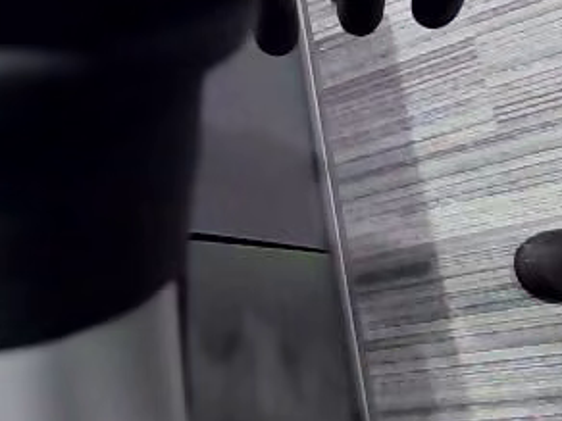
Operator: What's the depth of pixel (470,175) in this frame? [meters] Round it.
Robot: about 0.64 meters
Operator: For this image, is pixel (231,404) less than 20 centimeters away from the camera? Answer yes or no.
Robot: no
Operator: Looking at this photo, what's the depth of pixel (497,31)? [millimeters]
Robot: about 634 millimeters
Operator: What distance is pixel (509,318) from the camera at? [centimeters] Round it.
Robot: about 60 centimeters
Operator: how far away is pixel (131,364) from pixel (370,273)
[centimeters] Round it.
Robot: about 61 centimeters
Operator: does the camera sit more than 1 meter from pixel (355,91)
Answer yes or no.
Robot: no
